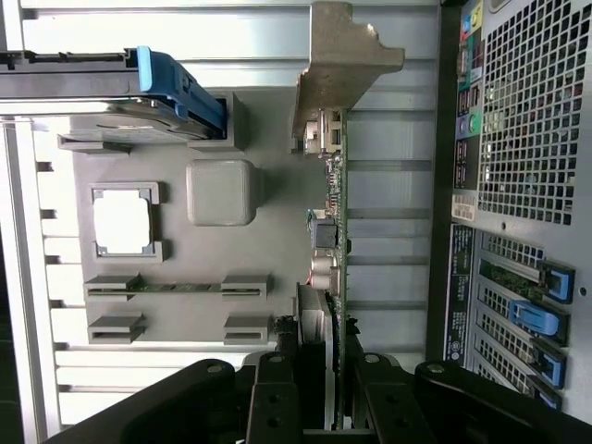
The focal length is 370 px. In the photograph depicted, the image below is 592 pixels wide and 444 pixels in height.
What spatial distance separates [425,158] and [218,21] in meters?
0.196

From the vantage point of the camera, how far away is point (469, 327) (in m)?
0.295

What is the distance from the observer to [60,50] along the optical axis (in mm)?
290

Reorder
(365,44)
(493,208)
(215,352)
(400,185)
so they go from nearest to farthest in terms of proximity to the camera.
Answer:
(365,44) < (493,208) < (400,185) < (215,352)

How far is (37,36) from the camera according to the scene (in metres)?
0.290

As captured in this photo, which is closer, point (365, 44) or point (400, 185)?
point (365, 44)

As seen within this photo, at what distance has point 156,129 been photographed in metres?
0.197

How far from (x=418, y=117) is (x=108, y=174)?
25.4 cm

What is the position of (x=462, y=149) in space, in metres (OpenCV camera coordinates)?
(0.122, -0.056, 0.264)

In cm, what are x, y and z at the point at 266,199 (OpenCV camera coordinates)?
(-2.3, -2.2, 29.6)

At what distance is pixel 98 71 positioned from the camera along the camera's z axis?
142 millimetres

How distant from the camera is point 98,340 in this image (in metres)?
0.289

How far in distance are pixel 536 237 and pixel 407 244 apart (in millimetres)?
125

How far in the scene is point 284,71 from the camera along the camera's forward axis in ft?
0.944

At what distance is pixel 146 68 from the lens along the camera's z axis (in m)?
0.131

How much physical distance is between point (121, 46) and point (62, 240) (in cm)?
16.9

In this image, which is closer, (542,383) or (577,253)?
(577,253)

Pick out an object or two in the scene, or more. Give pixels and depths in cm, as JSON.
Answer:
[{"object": "gpu", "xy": [335, 232], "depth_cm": 13.9}]
